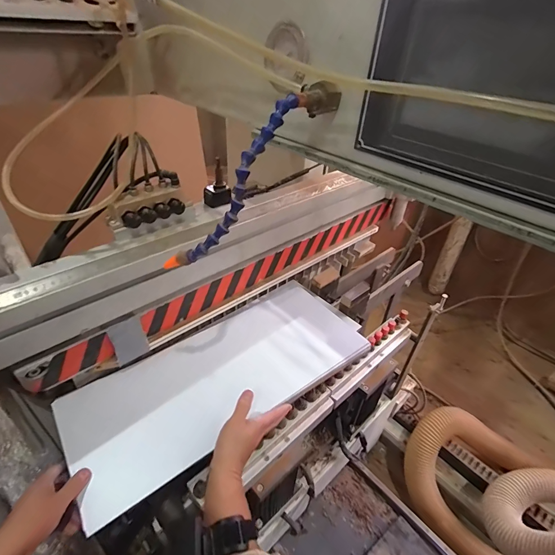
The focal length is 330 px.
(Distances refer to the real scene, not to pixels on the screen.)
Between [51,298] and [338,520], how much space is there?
105.6 cm

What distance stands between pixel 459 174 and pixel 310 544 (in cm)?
109.8

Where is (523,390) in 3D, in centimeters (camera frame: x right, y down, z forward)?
(131.8, 60.6, 177.3)

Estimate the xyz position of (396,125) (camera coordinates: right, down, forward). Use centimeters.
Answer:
(12.4, -15.8, 34.4)

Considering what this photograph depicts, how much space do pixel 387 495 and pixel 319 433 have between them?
0.39m

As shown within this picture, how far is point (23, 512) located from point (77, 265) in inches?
11.59

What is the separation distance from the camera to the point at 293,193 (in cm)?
68.5

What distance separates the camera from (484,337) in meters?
2.00

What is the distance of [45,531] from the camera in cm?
37.5

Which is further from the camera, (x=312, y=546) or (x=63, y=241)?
(x=312, y=546)

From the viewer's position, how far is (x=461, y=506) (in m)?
1.22

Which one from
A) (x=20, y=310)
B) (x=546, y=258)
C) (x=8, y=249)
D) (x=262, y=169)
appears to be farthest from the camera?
(x=546, y=258)

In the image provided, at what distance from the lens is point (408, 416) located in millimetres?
1405

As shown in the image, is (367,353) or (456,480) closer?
(367,353)

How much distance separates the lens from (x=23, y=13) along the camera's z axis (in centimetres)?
42.9

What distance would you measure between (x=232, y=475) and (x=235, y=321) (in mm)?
304

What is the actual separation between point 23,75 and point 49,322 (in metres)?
0.43

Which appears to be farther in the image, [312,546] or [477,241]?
[477,241]

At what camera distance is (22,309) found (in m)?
0.42

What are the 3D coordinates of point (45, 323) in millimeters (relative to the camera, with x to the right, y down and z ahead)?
(-313, 63, 447)

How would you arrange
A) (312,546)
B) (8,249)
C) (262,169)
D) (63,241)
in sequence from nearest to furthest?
(8,249)
(63,241)
(312,546)
(262,169)

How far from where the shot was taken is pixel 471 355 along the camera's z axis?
78.76 inches

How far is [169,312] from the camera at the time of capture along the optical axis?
1.926 feet
